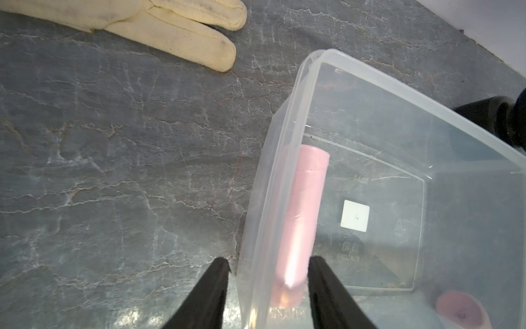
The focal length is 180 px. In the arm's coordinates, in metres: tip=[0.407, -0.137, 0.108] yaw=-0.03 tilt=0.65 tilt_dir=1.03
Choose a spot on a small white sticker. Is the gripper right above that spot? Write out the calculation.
Small white sticker: pixel (355, 216)
Where the gripper would land: (231, 226)
Gap right in the picture ≈ 0.152 m
Gap up in the picture ≈ 0.000 m
Picture right, in the arm's axes = (cos(yaw), sin(yaw)) = (cos(-0.03), sin(-0.03)) = (1.000, -0.030)
Picture up, in the arm's axes = (-sin(yaw), cos(yaw)) = (0.030, 1.000)
Move = gap right × picture right + gap up × picture up = 0.152 × (1.000, -0.030) + 0.000 × (0.030, 1.000) = (0.152, -0.005) m
Target = tip + move = (0.407, -0.137) + (0.152, -0.005) = (0.559, -0.142) m
Length of the move = √(0.152² + (-0.005)²) = 0.152 m
Lined up (within 0.02 m)? 0.152 ≥ 0.02, so no
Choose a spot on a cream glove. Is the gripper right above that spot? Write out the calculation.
Cream glove: pixel (157, 23)
Where the gripper would land: (231, 226)
Gap right in the picture ≈ -0.070 m
Gap up in the picture ≈ 0.169 m
Picture right, in the arm's axes = (cos(yaw), sin(yaw)) = (cos(-0.03), sin(-0.03)) = (1.000, -0.030)
Picture up, in the arm's axes = (-sin(yaw), cos(yaw)) = (0.030, 1.000)
Move = gap right × picture right + gap up × picture up = -0.070 × (1.000, -0.030) + 0.169 × (0.030, 1.000) = (-0.065, 0.171) m
Target = tip + move = (0.407, -0.137) + (-0.065, 0.171) = (0.342, 0.034) m
Length of the move = √((-0.065)² + 0.171²) = 0.183 m
Lined up (within 0.02 m)? 0.183 ≥ 0.02, so no
